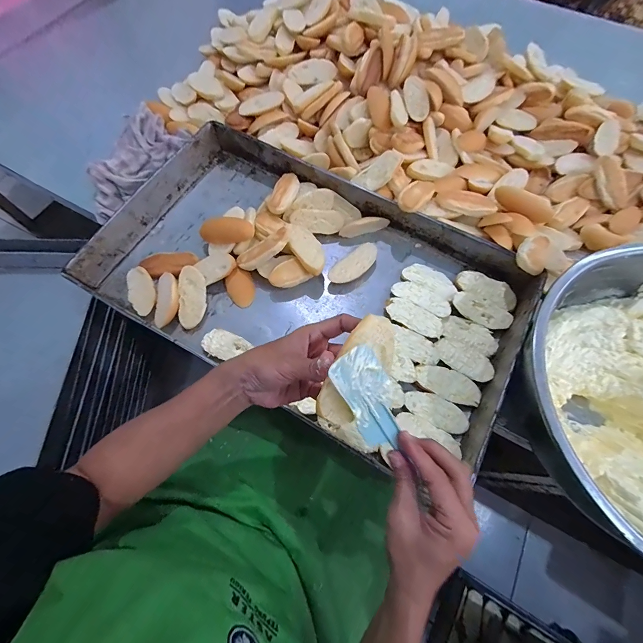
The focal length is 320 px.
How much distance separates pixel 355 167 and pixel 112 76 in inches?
38.96

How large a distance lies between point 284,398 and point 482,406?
0.924ft

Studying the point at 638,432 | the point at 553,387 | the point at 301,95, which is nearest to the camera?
the point at 553,387

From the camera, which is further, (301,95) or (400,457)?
(301,95)

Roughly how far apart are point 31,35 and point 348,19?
2.614 feet

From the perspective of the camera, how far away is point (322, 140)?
58.8 centimetres

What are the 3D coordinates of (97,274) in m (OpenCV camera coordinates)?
(-0.359, -0.075, 0.509)

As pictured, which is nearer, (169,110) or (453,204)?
(453,204)

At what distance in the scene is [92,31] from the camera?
884mm

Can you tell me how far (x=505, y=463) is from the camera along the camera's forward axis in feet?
2.589

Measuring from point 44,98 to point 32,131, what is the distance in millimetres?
98

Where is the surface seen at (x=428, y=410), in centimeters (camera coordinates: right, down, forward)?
(14.5, 12.1, 43.1)

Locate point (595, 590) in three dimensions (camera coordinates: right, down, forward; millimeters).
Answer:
(809, 792, 934)

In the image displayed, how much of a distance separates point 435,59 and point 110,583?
0.862 metres

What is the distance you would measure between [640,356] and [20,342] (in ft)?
3.896

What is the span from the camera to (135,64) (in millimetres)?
1025

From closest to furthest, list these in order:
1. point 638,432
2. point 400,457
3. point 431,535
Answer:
1. point 431,535
2. point 400,457
3. point 638,432

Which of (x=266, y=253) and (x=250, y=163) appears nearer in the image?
(x=266, y=253)

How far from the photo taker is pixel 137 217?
52.7 centimetres

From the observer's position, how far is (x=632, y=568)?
0.918 m

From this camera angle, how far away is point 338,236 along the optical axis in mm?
544

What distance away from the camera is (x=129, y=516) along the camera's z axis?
354mm

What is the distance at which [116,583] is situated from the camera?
21.2 cm
